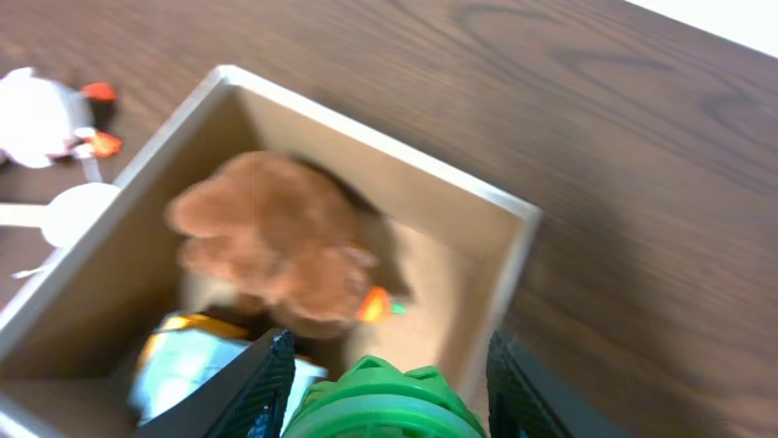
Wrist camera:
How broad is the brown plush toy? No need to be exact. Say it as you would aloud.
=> One hundred thirteen millimetres
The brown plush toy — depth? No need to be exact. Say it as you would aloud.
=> Two hundred eleven millimetres
